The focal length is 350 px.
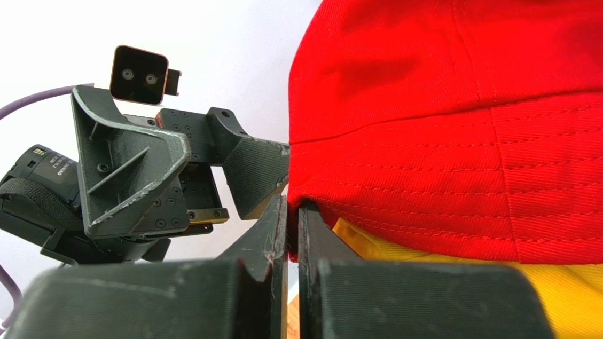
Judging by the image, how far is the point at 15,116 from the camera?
552mm

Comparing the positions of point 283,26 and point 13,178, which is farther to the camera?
point 283,26

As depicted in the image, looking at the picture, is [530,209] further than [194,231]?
No

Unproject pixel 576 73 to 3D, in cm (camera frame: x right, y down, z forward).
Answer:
(11.6, -4.0, 14.5)

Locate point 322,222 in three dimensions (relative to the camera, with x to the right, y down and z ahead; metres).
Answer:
(0.007, 0.018, 0.115)

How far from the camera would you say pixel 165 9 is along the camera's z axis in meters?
0.634

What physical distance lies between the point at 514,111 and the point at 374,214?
0.073 m

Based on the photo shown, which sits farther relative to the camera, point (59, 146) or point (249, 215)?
point (59, 146)

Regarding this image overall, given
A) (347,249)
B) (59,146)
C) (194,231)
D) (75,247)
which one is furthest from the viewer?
(59,146)

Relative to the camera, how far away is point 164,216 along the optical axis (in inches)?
8.38

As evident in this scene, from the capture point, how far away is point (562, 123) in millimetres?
138

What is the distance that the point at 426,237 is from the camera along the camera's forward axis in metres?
0.140

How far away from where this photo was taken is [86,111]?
199 millimetres

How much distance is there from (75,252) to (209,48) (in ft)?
1.664

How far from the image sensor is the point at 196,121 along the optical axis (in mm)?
281

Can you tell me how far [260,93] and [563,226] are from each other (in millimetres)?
675

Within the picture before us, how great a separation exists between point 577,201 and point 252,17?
2.313 feet

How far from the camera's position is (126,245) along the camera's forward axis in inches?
10.89

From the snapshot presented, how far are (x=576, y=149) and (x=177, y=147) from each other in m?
0.165

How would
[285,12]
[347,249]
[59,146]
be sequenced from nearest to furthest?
[347,249], [59,146], [285,12]

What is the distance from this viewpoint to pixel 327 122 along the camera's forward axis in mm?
157

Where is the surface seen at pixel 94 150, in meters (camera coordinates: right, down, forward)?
(-0.124, -0.011, 0.203)

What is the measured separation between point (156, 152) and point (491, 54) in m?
0.163
